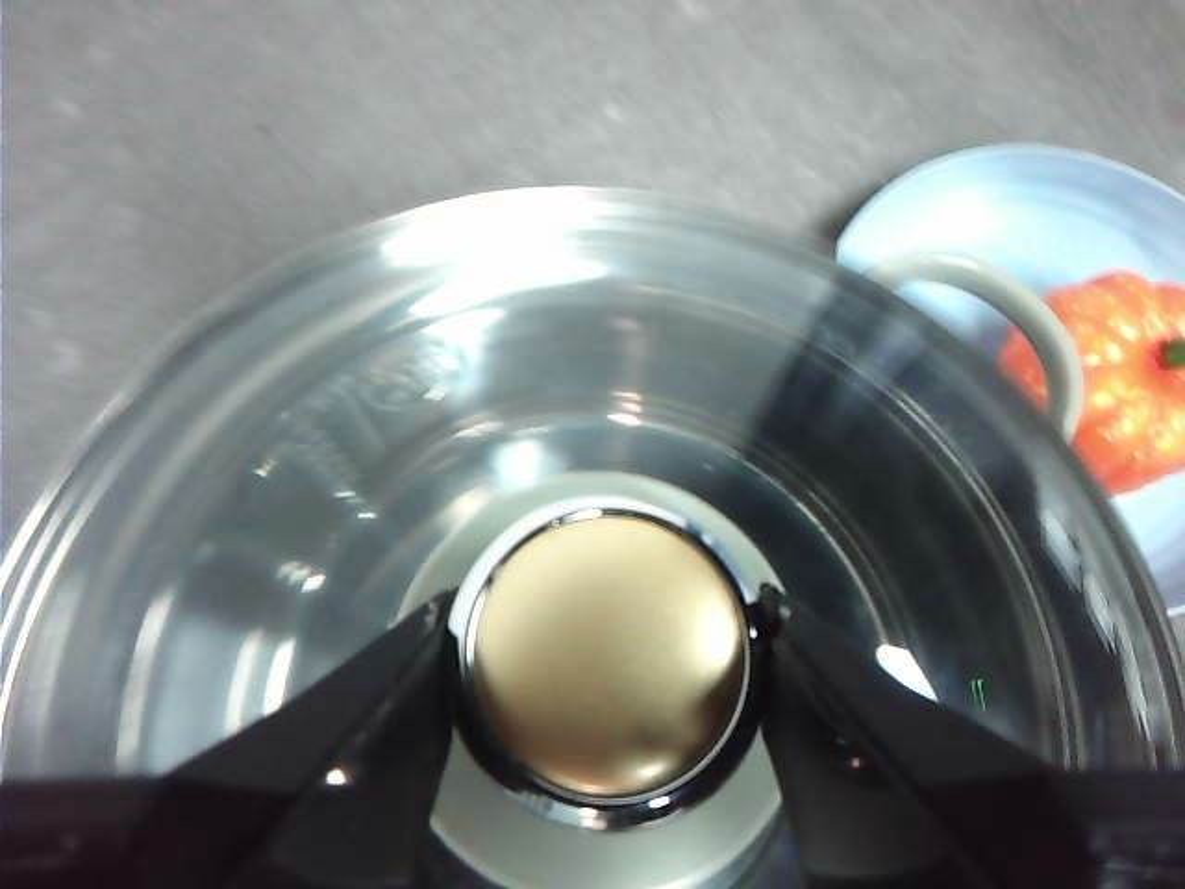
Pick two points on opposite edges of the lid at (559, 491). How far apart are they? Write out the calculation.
Real size: about 22.8 cm
Edges: (61, 484), (1102, 500)
Size in pixels = sqrt((1102 - 61)^2 + (500 - 484)^2) = 1041 px
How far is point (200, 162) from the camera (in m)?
0.38
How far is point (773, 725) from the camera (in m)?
0.11
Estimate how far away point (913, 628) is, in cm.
22.2
